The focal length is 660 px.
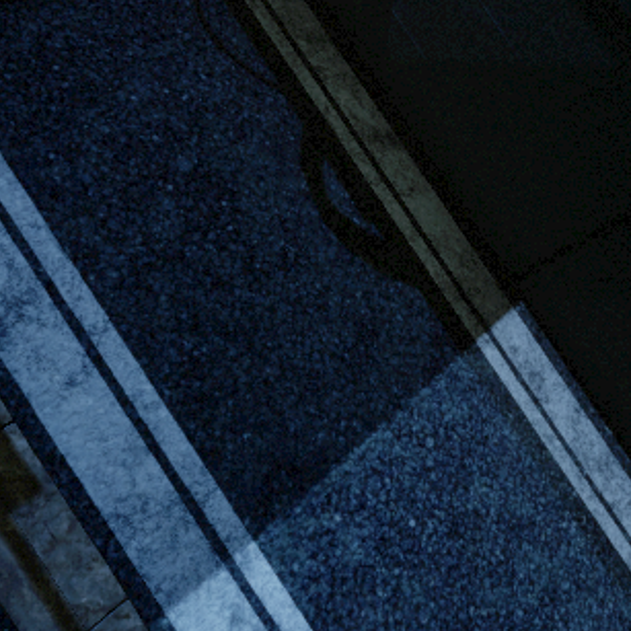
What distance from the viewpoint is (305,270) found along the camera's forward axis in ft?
17.7

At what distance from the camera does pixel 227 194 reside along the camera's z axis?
17.3 ft

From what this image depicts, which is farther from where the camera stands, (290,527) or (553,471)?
(553,471)

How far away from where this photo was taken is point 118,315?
14.8 ft

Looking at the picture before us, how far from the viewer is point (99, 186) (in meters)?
4.74

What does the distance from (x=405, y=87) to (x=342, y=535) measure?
4.19 m

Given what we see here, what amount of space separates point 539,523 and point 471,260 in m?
2.47

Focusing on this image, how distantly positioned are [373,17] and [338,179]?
5.62 ft

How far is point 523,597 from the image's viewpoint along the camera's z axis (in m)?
5.39

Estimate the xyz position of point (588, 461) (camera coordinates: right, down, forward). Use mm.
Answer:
(2590, 1372, 6301)

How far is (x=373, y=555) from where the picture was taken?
4.85 m

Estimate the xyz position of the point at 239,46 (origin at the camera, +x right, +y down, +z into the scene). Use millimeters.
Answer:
(-688, -2447, 5875)

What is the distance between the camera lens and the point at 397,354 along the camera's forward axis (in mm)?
5590

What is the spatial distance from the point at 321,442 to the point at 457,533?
1369mm

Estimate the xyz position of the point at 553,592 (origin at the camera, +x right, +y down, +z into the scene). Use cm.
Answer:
(198, 230, 557)

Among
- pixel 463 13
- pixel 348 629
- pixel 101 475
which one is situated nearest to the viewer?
pixel 101 475

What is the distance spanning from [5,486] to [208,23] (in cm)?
418

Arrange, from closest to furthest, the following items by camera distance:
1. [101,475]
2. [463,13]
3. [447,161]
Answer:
[101,475] < [463,13] < [447,161]

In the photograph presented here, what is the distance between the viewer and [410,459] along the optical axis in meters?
5.29

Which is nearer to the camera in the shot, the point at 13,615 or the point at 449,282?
the point at 13,615

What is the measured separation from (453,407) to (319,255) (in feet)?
5.71

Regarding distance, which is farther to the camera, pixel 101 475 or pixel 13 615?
pixel 101 475

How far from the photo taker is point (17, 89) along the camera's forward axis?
4672 mm
